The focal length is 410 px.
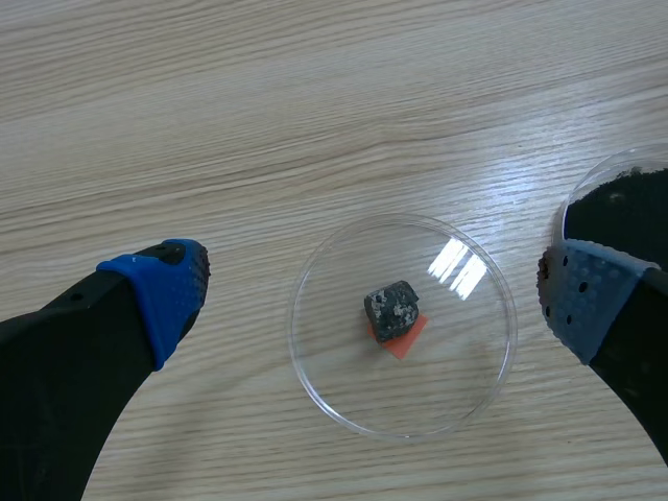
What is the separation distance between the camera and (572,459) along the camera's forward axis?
153 mm

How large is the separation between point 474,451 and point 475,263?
76mm

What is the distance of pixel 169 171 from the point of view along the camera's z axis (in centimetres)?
21.3

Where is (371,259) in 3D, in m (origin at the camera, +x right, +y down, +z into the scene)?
(0.015, 0.001, 0.185)

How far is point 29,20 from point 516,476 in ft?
1.215

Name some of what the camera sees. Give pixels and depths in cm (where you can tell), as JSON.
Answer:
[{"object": "clear petri dish", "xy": [344, 381]}, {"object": "mineral", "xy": [394, 309], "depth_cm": 16.2}]

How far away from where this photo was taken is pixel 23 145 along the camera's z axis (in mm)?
231

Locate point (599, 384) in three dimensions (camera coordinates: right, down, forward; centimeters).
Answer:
(10.3, 5.0, 15.9)

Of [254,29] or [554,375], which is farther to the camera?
[254,29]

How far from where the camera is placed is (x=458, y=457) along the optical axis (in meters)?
0.158

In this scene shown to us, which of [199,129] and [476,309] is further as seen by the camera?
[199,129]

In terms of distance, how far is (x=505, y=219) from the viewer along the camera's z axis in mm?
183

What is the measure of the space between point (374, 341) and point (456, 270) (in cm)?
4.7

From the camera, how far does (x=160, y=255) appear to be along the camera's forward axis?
9.6cm

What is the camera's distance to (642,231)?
172 millimetres

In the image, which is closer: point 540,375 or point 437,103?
point 540,375

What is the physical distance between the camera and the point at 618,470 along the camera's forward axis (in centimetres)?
15.0

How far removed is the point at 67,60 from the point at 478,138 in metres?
0.246
